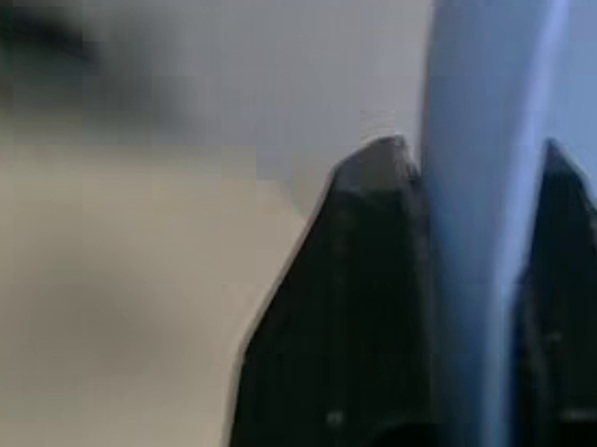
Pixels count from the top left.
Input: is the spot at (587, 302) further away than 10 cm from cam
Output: No.
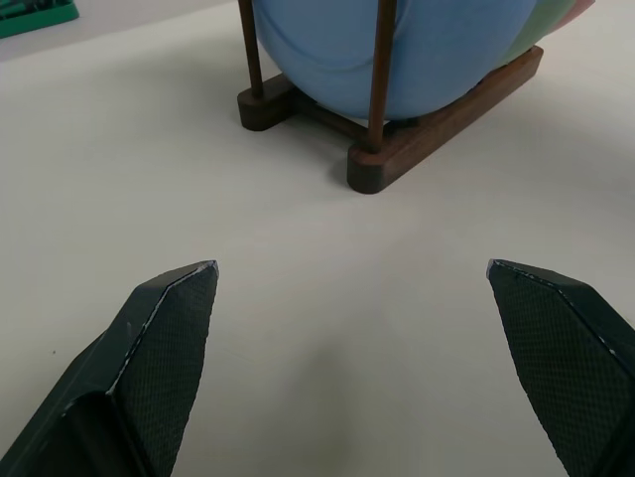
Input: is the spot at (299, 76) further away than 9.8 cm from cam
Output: Yes.
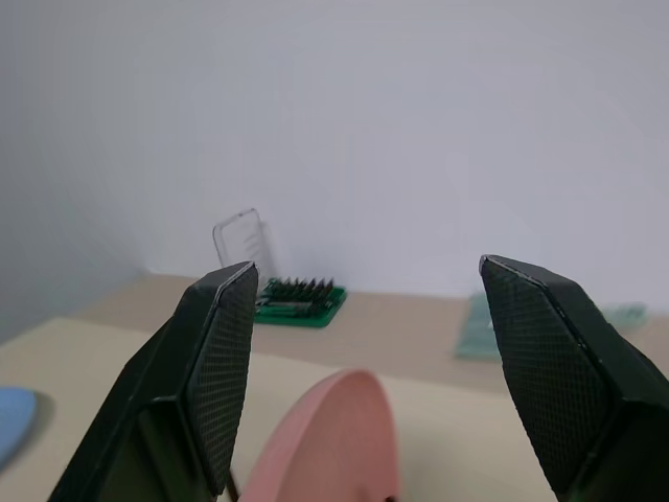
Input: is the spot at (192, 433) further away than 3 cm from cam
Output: Yes.
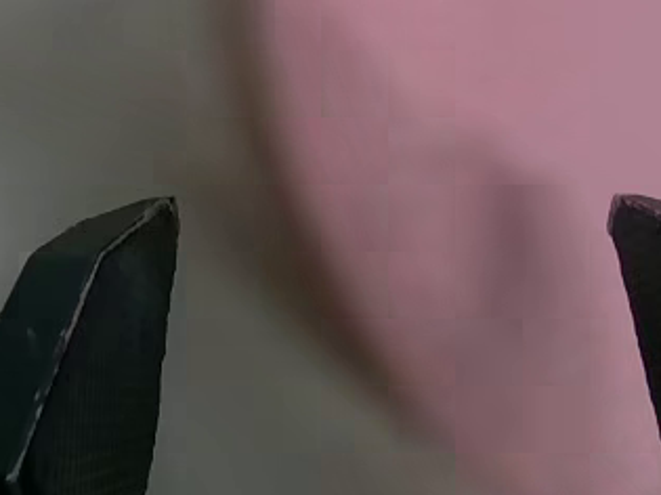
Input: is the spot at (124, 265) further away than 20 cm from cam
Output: No.
